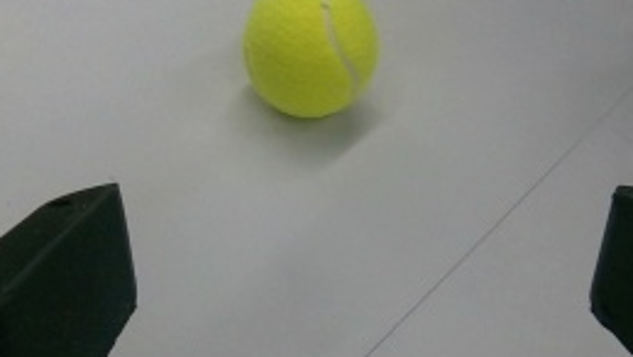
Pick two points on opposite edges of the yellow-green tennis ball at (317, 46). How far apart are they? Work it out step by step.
Physical size: about 6.2 cm
Endpoints: (245, 46), (377, 46)
Apparent size = 377 - 245 = 132 px
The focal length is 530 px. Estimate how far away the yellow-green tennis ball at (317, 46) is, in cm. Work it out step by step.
Distance from the camera = focal length * physical size / apparent size = 530 * 6.2 / 132 = 24.9 cm
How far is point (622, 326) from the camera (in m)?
0.087
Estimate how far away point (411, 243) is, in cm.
24.7
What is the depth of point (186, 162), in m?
0.252
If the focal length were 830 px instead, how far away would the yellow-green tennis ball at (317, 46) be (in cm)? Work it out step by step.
Distance from the camera = focal length * physical size / apparent size = 830 * 6.2 / 132 = 39.0 cm
